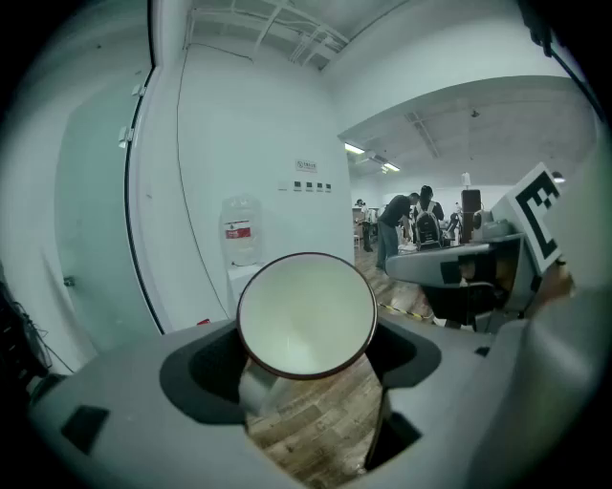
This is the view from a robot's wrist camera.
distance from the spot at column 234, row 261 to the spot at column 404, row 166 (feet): 21
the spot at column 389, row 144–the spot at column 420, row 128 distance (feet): 4
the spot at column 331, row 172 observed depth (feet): 5
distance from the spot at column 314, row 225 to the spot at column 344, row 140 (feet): 4
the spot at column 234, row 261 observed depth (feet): 3
